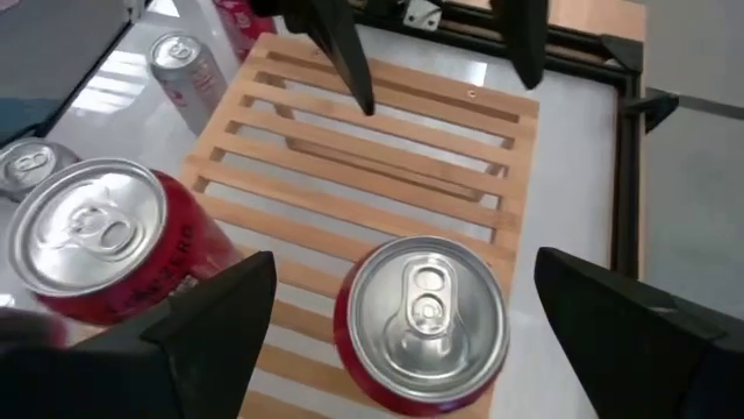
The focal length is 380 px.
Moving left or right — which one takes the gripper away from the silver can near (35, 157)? right
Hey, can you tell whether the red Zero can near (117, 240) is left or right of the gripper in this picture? left
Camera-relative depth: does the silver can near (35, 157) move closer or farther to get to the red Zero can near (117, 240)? closer
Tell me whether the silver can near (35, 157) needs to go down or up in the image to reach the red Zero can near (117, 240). down
